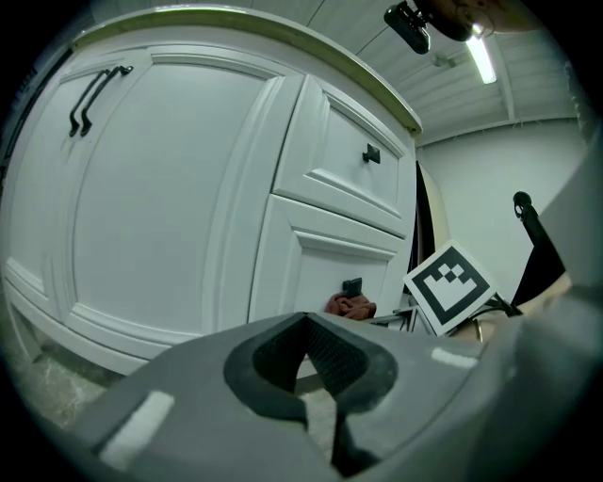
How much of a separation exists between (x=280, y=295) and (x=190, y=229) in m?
0.120

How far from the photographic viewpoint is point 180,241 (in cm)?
11.5

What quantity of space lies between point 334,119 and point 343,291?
27.3 cm

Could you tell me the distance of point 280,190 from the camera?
0.151 metres

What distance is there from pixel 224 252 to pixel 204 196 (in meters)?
0.061

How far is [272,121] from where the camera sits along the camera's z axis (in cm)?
14.1

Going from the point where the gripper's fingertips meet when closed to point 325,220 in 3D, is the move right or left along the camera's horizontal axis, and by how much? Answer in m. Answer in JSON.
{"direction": "right", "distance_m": 0.021}

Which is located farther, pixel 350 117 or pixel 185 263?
pixel 350 117

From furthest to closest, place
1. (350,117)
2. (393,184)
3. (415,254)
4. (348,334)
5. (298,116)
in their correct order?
(415,254) → (393,184) → (350,117) → (298,116) → (348,334)

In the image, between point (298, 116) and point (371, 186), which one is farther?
point (371, 186)

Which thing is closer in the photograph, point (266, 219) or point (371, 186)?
point (266, 219)

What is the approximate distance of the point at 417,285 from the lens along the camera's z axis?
10.9cm

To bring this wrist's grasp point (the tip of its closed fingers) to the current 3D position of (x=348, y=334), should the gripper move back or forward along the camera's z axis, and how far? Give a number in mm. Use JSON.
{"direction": "back", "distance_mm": 39}

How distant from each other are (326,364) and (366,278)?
18.2cm

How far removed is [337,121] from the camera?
183mm

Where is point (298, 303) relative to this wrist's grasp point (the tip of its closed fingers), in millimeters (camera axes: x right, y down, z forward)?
(-13, 27, 65)

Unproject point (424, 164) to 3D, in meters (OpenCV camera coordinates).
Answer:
(2.214, -1.412, 1.907)

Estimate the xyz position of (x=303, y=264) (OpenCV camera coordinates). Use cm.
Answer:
(0.2, 2.8, 17.4)

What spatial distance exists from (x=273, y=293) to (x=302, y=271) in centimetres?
4.4

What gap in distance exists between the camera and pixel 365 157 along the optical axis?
0.687ft

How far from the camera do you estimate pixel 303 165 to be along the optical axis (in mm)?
160

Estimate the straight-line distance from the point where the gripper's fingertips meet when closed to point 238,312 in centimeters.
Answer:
8.7

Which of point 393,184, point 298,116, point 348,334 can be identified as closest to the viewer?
point 348,334

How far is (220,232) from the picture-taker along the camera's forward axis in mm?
130

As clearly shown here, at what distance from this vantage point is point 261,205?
0.476 ft

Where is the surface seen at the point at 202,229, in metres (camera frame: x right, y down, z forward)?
(-0.100, -0.013, 0.124)

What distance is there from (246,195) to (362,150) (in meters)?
0.209
